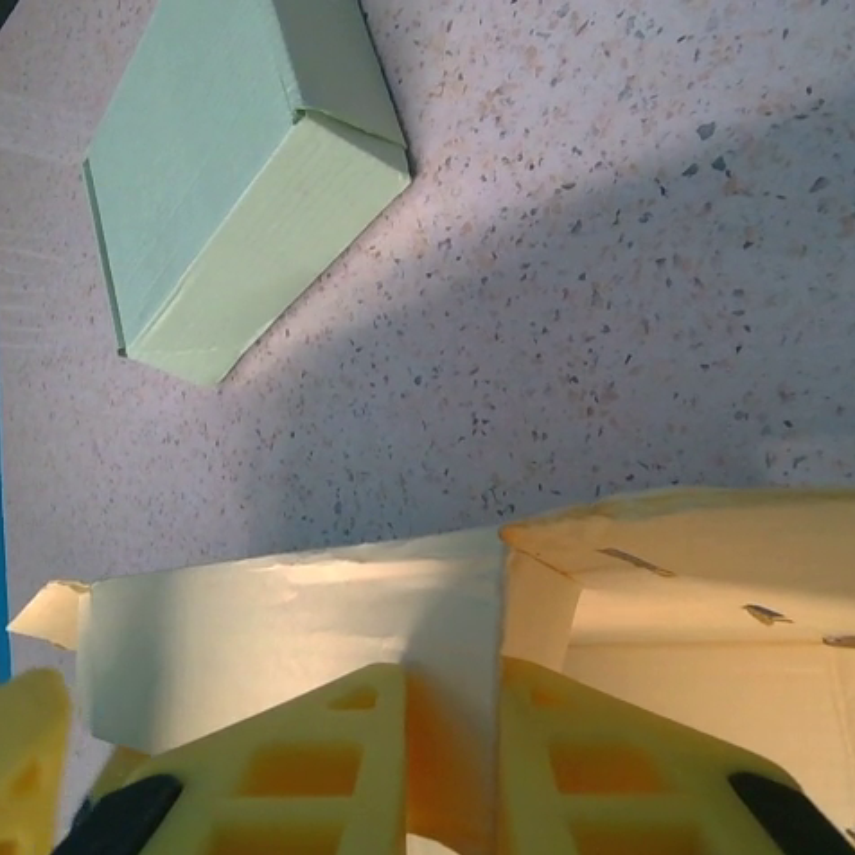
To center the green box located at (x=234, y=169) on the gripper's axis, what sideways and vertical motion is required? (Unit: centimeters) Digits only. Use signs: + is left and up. +6.8, +5.0
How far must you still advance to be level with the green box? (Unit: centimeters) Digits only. 16.9
